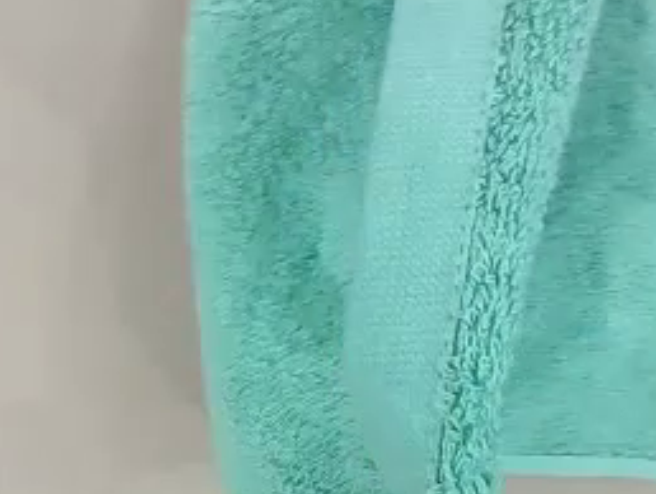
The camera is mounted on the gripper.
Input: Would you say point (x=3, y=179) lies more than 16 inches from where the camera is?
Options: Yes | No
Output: No
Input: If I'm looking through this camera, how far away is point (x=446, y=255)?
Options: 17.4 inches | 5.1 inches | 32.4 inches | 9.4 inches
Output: 5.1 inches
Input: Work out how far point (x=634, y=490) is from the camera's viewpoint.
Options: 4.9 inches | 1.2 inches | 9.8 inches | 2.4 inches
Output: 9.8 inches
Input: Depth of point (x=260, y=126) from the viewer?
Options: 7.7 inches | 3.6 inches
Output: 7.7 inches
